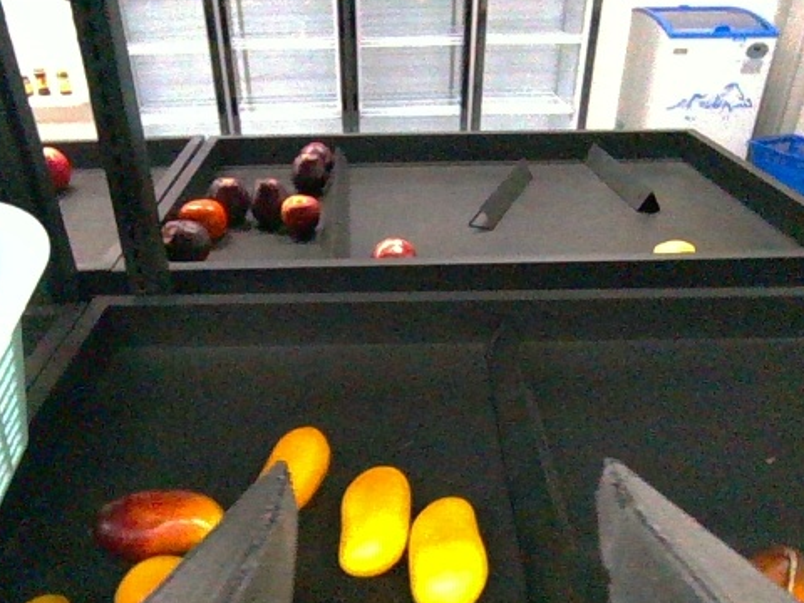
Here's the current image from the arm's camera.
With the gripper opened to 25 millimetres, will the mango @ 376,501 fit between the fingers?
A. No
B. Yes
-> A
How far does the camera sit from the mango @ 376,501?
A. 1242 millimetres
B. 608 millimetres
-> B
